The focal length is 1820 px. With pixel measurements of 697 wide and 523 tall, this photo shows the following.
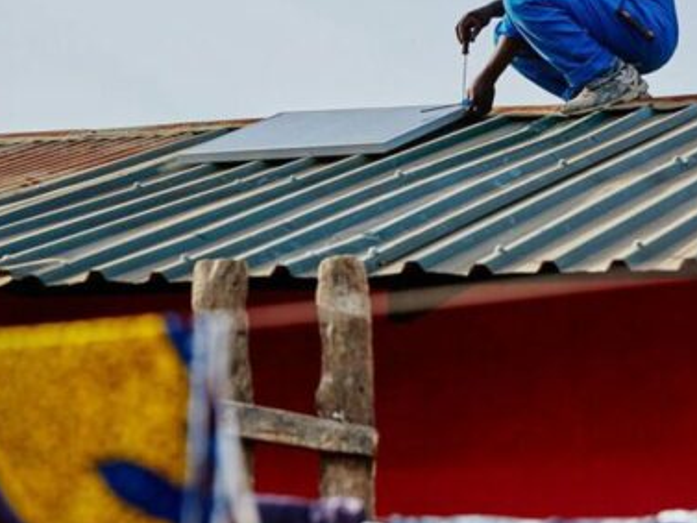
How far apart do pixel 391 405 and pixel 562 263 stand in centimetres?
104

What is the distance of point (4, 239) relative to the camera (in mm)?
7300

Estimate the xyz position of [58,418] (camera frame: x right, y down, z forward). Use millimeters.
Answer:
(-497, 269, 3128)

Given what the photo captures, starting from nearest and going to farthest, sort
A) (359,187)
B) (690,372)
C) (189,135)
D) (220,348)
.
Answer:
(220,348) → (690,372) → (359,187) → (189,135)

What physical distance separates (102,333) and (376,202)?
406 cm

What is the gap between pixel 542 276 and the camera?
19.0 feet

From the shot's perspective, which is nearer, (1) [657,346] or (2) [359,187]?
(1) [657,346]

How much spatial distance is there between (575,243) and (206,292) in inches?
56.1

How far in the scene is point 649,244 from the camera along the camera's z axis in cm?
597

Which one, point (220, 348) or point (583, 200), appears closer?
point (220, 348)

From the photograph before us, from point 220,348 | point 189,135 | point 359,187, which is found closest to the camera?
point 220,348

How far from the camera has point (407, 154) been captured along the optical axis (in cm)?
812

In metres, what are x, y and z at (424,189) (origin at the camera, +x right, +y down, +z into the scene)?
(0.30, -0.29, 7.33)

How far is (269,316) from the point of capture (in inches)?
264

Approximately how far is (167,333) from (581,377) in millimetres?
3427

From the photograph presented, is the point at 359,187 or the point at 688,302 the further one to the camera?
the point at 359,187

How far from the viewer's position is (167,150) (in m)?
9.20

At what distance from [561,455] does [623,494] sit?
258 millimetres

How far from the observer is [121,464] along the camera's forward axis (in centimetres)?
310

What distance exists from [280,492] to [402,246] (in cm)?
104

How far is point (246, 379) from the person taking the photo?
5149 mm

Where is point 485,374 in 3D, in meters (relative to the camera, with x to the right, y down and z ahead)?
(0.48, 0.40, 6.47)

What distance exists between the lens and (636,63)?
27.9 ft
